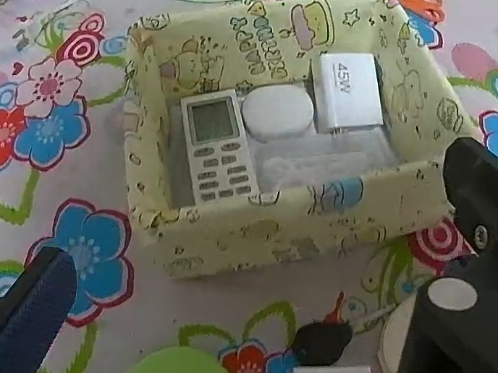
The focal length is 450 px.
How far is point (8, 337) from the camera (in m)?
0.071
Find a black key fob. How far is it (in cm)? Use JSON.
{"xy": [321, 343], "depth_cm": 25.5}
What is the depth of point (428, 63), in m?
0.273
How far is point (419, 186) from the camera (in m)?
0.229
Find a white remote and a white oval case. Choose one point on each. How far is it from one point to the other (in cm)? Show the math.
White remote: at (216, 144), depth ≈ 31.7 cm
White oval case: at (278, 115), depth ≈ 33.8 cm
Gap in the image plane ≈ 5.0 cm
Depth gap = 33.8 - 31.7 = 2.1 cm
Straight-line distance = sqrt(gap in the image plane^2 + depth gap^2) = sqrt(5.0^2 + 2.1^2) = 5.4 cm
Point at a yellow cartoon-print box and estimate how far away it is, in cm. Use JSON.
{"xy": [294, 234], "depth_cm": 24.3}
